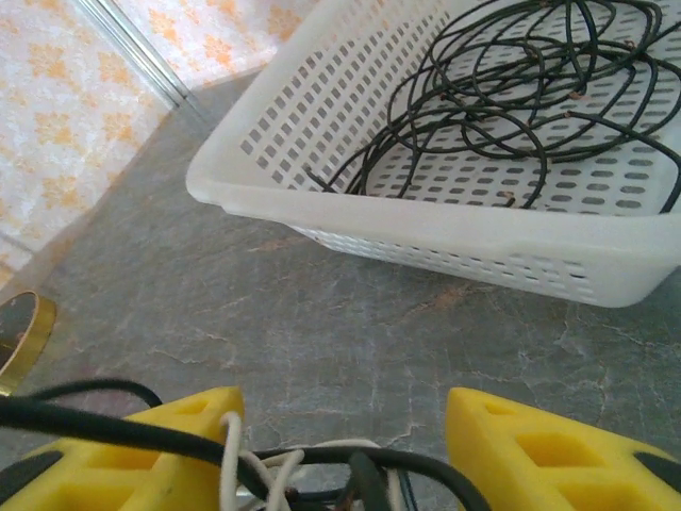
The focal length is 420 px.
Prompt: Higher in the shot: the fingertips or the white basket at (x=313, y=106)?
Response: the white basket at (x=313, y=106)

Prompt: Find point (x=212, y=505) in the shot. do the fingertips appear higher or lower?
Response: higher

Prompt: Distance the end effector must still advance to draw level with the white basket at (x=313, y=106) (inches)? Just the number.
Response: 9.6

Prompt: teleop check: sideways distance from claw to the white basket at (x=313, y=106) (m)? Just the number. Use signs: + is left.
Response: 0.023

